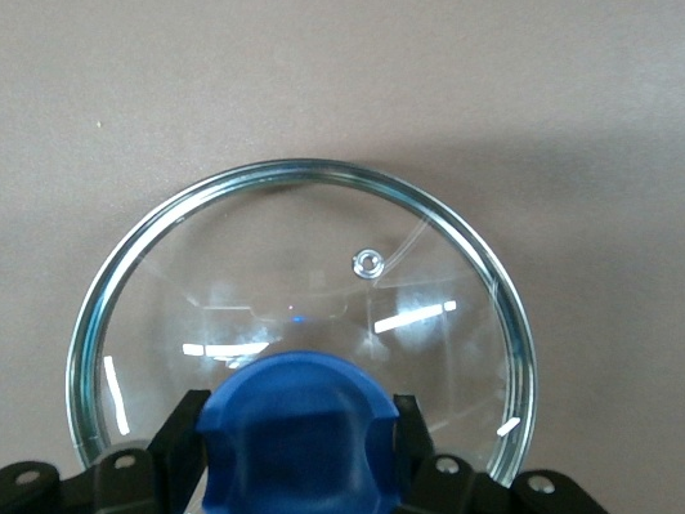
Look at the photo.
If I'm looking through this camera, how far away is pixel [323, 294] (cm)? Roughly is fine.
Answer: Approximately 21 centimetres
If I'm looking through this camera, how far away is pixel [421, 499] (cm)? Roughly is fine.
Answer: Approximately 10 centimetres
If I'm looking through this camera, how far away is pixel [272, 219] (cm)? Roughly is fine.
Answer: Approximately 20 centimetres
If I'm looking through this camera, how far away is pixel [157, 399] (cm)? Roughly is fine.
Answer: Approximately 21 centimetres
